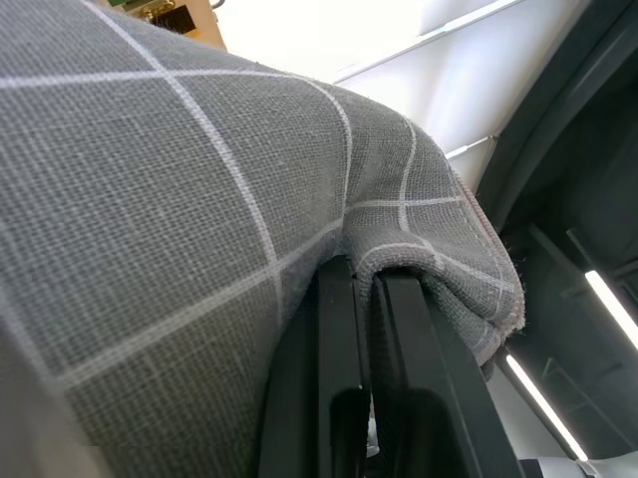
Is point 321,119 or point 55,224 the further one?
point 321,119

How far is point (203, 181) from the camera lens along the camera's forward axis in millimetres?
62

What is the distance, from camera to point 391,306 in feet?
0.23

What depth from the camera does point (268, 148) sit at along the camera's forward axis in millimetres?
71

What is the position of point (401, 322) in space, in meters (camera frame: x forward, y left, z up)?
(0.068, -0.014, -0.014)

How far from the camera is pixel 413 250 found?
0.284 ft

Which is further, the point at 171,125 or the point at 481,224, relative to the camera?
the point at 481,224

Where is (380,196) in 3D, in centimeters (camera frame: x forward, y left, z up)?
(10.9, -1.7, 1.3)

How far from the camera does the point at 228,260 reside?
62 mm

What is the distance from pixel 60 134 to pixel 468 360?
7.4cm

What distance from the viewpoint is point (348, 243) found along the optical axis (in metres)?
0.10

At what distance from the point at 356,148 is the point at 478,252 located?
4.2 centimetres

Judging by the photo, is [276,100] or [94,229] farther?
[276,100]

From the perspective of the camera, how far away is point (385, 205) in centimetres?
10.8

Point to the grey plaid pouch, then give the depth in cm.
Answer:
[179, 199], 6.0 cm

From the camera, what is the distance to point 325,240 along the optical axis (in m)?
0.09

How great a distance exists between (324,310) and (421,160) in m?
0.06

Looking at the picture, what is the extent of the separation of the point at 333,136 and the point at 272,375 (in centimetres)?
5.3
